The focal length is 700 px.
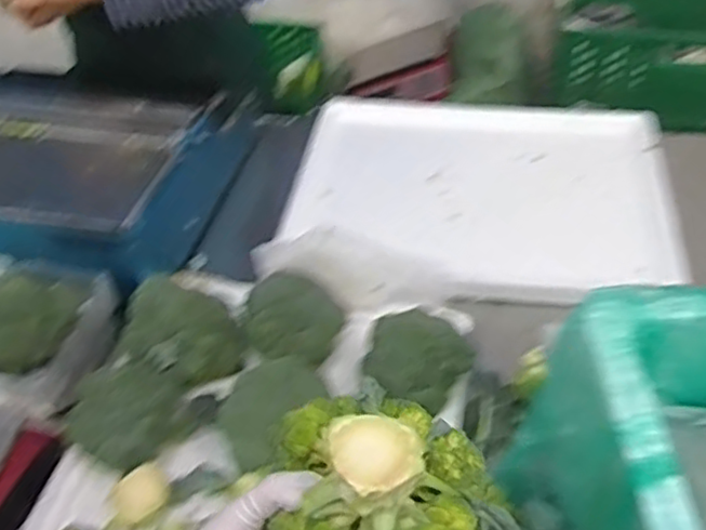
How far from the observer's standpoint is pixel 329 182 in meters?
1.071

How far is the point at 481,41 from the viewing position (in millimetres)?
1653

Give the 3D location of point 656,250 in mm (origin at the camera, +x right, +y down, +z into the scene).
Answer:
(402, -19, 909)

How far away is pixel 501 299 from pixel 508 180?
0.225m

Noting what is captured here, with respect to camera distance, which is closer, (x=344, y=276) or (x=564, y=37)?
(x=344, y=276)

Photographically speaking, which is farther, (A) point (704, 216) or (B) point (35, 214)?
(A) point (704, 216)

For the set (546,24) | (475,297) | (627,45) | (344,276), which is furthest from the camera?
(546,24)

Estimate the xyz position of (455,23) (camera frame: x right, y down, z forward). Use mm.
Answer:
(266, -625, 1807)

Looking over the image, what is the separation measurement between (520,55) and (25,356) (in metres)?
1.311

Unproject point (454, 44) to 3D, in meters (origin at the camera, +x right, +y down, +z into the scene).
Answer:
(0.253, -0.546, 1.736)

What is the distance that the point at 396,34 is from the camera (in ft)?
6.224

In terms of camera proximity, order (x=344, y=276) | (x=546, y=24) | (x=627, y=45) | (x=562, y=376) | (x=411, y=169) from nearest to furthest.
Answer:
1. (x=562, y=376)
2. (x=344, y=276)
3. (x=411, y=169)
4. (x=627, y=45)
5. (x=546, y=24)

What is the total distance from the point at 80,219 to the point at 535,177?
0.636 metres

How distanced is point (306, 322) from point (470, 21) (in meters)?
1.201

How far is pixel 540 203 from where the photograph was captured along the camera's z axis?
39.96 inches

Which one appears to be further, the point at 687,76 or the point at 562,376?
the point at 687,76

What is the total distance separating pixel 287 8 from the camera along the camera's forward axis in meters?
1.842

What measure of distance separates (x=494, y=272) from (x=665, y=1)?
1.175 meters

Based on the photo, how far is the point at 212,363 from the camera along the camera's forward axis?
2.694 feet

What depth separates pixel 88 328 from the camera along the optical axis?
835 mm

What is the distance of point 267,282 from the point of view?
846 millimetres

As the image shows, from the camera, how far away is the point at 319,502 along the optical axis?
0.384 metres

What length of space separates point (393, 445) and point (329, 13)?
167.4 centimetres
